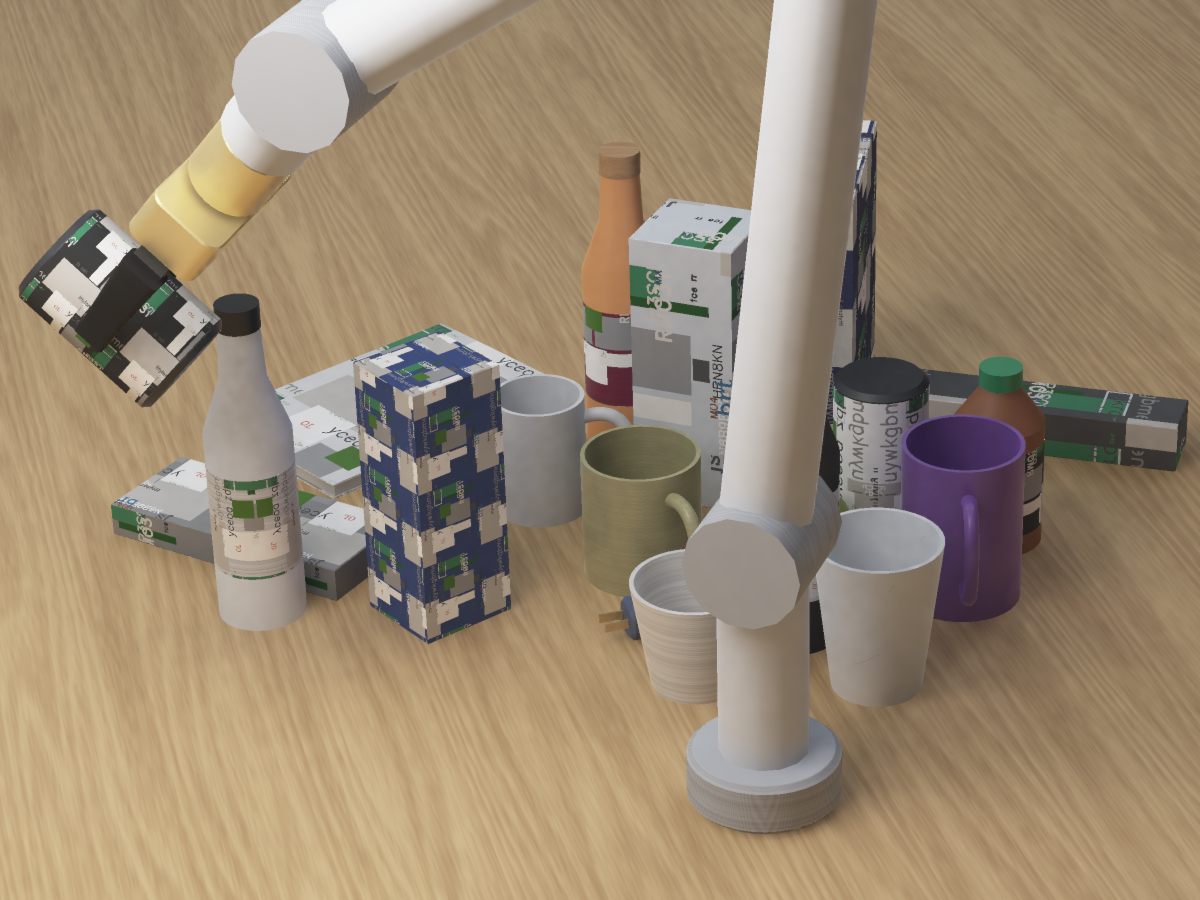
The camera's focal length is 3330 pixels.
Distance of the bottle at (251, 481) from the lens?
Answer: 2.20 meters.
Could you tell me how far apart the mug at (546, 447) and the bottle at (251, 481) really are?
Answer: 0.24 meters.
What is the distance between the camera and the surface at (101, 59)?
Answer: 3.20 meters.
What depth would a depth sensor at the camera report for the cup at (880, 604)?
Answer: 2.10 meters.
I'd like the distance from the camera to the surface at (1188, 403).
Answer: 2.50 meters.
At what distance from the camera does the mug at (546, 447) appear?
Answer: 2.33 meters.
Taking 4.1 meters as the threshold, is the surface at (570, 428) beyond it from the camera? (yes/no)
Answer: No.
